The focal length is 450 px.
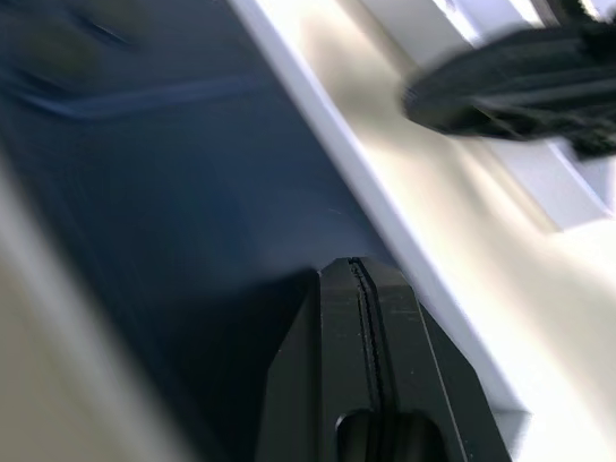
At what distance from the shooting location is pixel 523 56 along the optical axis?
12.3 centimetres

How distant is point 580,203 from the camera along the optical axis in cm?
23.9

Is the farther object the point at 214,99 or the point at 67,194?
the point at 214,99

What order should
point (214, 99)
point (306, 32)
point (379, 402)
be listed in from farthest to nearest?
point (306, 32) > point (214, 99) > point (379, 402)

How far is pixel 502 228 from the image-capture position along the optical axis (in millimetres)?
226

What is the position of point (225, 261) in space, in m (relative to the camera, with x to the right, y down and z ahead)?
(-0.017, 0.006, 0.093)

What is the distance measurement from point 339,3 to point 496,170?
12.2 cm

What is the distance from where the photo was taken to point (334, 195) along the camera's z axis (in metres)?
0.13

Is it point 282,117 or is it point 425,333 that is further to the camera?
point 282,117

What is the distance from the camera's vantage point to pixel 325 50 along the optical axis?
0.664 ft

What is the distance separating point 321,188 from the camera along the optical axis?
124mm

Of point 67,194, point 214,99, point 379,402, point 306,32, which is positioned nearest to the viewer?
point 379,402

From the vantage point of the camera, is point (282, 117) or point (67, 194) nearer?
point (67, 194)

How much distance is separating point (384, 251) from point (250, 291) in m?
0.05

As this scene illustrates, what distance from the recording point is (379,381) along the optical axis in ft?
0.20

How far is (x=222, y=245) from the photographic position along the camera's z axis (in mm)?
95

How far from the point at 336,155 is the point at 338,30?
11.2 centimetres

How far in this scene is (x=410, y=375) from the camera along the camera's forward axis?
6.0cm

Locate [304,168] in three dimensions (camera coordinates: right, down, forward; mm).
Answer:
(-1, -17, 124)

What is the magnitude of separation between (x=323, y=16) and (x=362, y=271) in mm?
171

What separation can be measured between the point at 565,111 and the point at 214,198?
10.0 centimetres

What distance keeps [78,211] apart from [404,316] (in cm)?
6.0

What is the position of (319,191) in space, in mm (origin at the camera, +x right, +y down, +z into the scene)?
(3, -11, 123)
